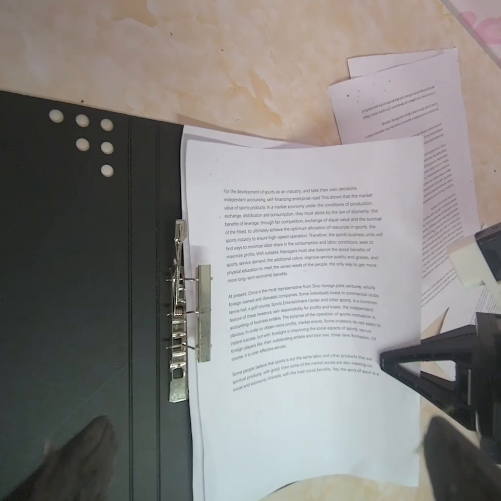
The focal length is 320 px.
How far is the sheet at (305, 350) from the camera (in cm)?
29.8
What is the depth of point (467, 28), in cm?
47.0
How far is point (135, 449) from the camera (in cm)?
24.1
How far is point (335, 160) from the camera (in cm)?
32.3
